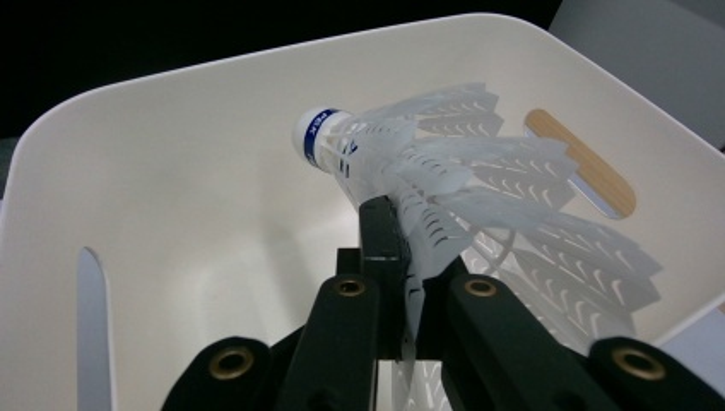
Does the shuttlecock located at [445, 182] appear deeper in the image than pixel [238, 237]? No.
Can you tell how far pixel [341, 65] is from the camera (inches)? It's 8.1 inches away.
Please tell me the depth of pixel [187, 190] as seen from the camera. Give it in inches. The camera is 8.5 inches from pixel [187, 190].
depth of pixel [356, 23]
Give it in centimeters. It's roughly 85.7 centimeters from the lens.
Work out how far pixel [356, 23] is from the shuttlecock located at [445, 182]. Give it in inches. They're about 33.6 inches apart.
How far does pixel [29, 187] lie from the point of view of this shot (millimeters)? Close to 133 millimeters.
